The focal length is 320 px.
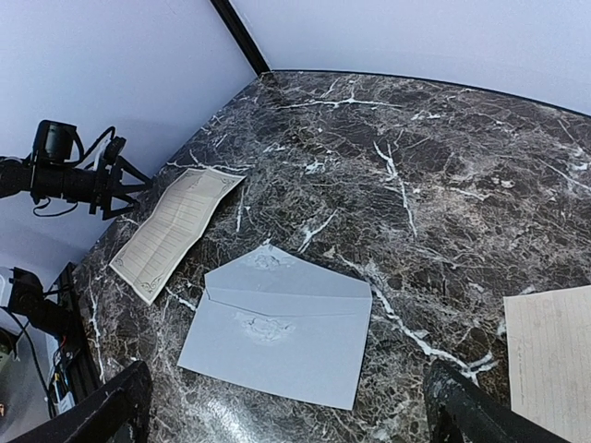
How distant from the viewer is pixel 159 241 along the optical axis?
51.3cm

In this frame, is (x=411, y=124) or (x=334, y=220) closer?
(x=334, y=220)

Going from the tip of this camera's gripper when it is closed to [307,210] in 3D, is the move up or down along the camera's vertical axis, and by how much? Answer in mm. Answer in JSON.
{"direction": "up", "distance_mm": 67}

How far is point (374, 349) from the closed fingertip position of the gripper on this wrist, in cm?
20.0

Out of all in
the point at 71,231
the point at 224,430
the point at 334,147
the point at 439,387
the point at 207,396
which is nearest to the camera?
the point at 439,387

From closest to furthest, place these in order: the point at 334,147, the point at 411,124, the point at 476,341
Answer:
the point at 476,341
the point at 411,124
the point at 334,147

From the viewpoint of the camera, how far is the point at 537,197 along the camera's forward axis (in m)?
0.267

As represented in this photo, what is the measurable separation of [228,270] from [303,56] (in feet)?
1.772

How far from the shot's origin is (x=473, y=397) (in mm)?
65

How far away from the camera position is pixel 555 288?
0.694 ft

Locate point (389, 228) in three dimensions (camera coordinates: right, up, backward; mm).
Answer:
(113, -7, -336)

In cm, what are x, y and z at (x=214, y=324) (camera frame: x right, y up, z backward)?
(-8.6, -12.2, -35.9)

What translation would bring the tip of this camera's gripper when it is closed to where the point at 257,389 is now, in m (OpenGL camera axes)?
(-0.030, -0.117, -0.194)

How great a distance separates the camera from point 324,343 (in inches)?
11.39

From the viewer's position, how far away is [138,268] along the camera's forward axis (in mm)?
485

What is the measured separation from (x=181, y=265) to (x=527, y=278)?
0.440 meters

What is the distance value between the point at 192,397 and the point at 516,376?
327mm

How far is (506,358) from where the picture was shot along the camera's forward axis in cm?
20.4

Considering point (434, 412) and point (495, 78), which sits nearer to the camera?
point (434, 412)

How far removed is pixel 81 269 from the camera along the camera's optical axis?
23.78 inches

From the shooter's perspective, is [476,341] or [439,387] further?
[476,341]

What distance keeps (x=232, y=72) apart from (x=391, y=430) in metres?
0.833

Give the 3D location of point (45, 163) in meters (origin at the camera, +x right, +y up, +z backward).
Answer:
(-0.385, 0.094, -0.399)

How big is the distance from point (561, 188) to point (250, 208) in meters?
0.409

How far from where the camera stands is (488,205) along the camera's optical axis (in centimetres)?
29.2

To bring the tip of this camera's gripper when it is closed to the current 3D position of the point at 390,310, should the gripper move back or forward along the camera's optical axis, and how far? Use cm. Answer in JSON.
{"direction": "forward", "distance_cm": 18.8}

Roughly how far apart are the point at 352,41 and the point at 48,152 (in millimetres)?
573
